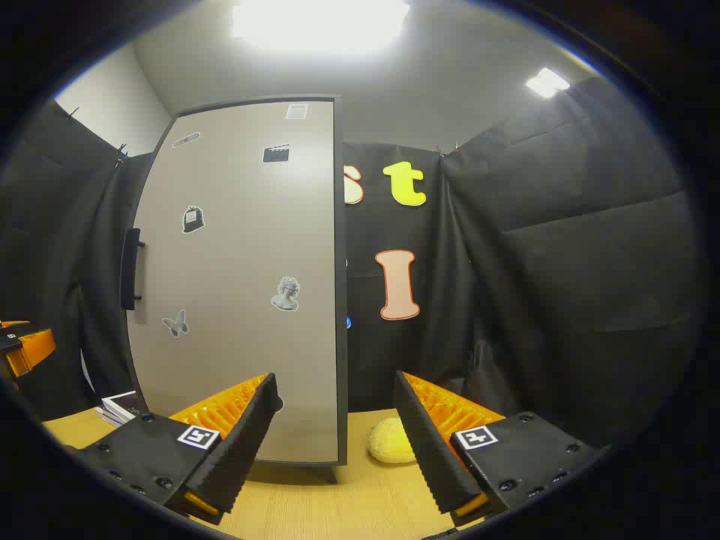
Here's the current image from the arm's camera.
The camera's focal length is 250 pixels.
Measured from the camera, the spot at pixel column 356, row 223 is 1004 mm away.
When the spot at pixel column 146, row 258 and the spot at pixel column 420, row 236 are compared by camera distance, the farther is the spot at pixel column 420, row 236.
In the depth comparison of the spot at pixel column 369, row 196 and the spot at pixel column 220, row 277, the closer one is the spot at pixel column 220, row 277.
The spot at pixel column 206, row 178 and the spot at pixel column 369, row 196 sit about 783 mm from each other.
A straight line from the spot at pixel column 220, row 277 to the spot at pixel column 146, row 258 would be 160 mm long.
The spot at pixel column 356, row 223 and the spot at pixel column 420, row 236 are 285 mm apart.
The distance between the lens and the spot at pixel column 406, row 169 is 1027 mm.
From the lens, the spot at pixel column 206, row 178 is about 327 mm away.
